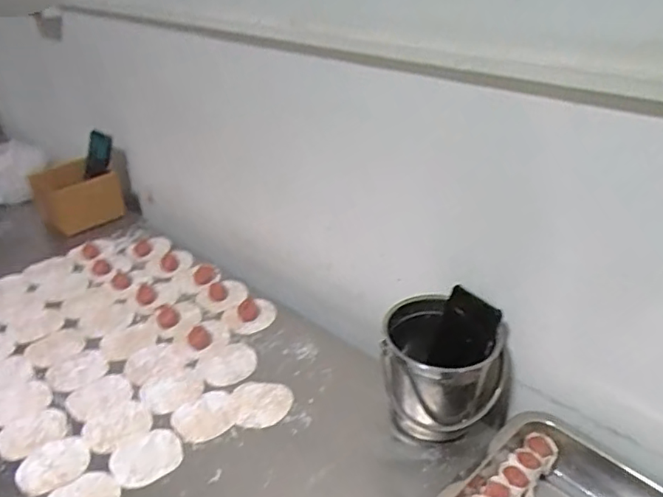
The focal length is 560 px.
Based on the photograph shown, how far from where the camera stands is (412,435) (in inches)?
26.38

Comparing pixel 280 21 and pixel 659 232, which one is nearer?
pixel 659 232

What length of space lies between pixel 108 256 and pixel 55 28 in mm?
537

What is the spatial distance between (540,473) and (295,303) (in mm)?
448

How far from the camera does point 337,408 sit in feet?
2.384

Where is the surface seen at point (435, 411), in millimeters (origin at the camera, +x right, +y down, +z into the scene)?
(122, 192, 660)

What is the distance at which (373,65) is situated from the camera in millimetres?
698

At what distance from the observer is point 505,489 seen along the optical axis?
1.945ft

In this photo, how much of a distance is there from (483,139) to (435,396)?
30.3cm

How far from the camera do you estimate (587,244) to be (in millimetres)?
605

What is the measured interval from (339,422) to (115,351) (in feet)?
1.210

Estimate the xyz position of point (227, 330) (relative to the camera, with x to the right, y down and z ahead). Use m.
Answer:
(-0.162, 0.128, 0.869)

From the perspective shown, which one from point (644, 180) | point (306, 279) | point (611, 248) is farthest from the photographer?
point (306, 279)

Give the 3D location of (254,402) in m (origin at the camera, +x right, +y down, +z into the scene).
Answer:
(-0.101, 0.202, 0.735)

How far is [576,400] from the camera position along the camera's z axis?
2.123ft

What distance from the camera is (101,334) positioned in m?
0.875

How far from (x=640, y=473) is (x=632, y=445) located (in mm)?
32

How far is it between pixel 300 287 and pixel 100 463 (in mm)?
382

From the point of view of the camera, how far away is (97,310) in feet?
3.090

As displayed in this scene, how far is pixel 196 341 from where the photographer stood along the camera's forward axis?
2.744 ft

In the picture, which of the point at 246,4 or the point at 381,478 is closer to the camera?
the point at 381,478

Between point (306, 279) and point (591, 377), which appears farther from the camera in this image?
point (306, 279)

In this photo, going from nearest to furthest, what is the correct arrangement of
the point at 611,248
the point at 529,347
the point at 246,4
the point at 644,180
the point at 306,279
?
the point at 644,180, the point at 611,248, the point at 529,347, the point at 246,4, the point at 306,279
